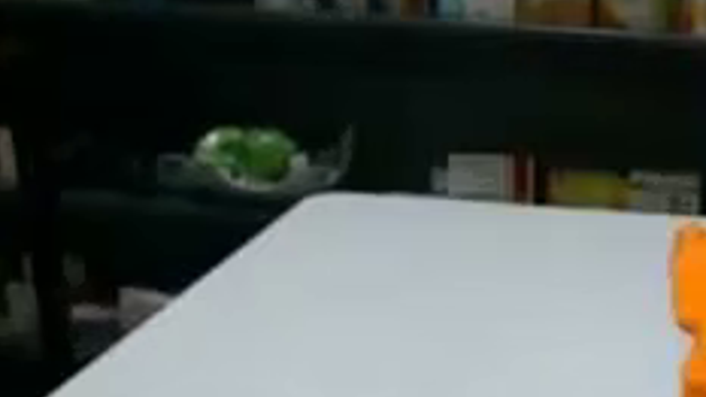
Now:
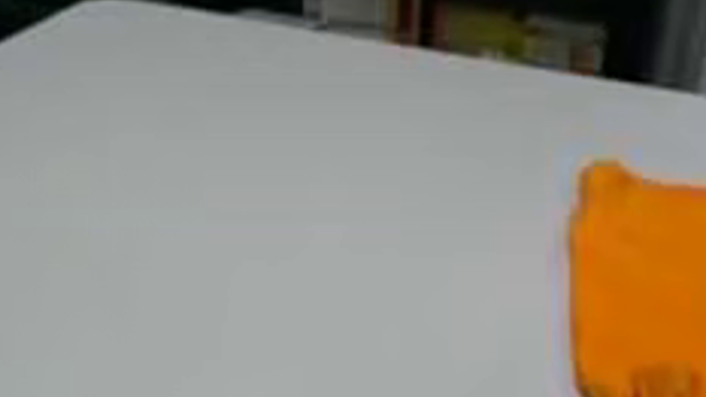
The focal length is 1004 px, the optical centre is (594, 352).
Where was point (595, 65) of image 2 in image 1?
[694, 208]
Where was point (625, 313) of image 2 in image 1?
out of view
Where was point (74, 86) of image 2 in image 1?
[317, 257]
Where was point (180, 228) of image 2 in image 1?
[415, 343]
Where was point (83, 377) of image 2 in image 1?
out of view
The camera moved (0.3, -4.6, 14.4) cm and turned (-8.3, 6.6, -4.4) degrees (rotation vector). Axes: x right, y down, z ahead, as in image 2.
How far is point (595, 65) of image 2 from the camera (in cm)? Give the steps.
Match in image 1: (694, 208)
Lens distortion: small
Corrected for the turn = (694, 208) rotated by (8.3, -6.6, 4.4) degrees = (596, 61)
Shift in y = 61 - 65 = -4 px, too small to triangulate
Depth by eye ~ 181.0 cm
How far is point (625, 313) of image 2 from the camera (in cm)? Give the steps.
Match in image 1: out of view, so can't triangulate
Depth by eye ~ 37.7 cm
